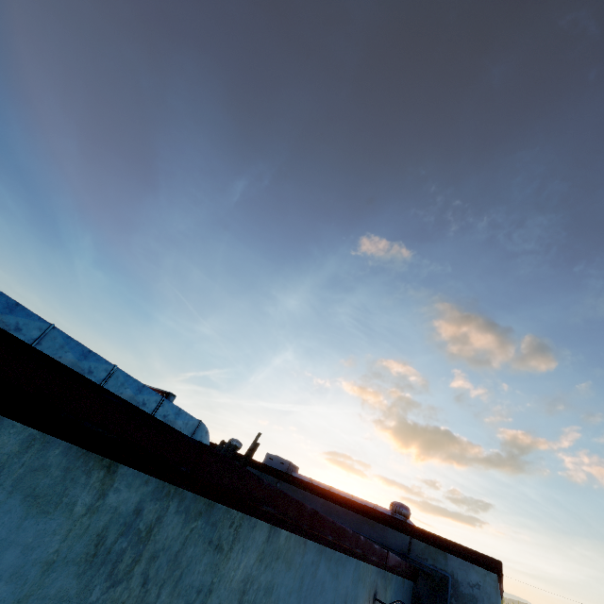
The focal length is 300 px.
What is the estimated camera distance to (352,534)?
3936 mm

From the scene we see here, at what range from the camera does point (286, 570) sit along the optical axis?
2.89m

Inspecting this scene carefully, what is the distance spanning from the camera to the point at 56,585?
4.62 feet

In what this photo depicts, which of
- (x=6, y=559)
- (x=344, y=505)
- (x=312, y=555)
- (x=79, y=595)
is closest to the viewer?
(x=6, y=559)

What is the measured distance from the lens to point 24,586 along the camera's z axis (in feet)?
4.31

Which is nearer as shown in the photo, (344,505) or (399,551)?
(399,551)

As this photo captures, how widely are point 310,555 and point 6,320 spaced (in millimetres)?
4337

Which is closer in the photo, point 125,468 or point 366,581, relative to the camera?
point 125,468

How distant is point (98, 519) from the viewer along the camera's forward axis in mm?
1553

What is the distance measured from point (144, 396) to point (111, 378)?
24.7 inches

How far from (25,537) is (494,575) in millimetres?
8909

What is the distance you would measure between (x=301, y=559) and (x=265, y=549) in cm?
74

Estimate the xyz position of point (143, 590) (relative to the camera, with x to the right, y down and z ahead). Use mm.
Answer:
(-917, 1673, 1752)

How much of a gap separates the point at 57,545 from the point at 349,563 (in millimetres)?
4000

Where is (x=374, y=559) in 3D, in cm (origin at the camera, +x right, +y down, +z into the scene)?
(110, 392, 460)

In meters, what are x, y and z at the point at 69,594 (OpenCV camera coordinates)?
(-1.12, 1.40, 1.45)

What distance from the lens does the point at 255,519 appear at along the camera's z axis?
2525mm

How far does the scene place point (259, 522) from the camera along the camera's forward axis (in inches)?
101

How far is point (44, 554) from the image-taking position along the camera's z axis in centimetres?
137

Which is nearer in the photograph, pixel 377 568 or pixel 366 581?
pixel 366 581

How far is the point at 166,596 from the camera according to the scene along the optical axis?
6.14ft

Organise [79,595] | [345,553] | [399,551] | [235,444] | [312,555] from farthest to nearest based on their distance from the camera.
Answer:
[235,444] → [399,551] → [345,553] → [312,555] → [79,595]

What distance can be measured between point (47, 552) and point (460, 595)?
8.63m
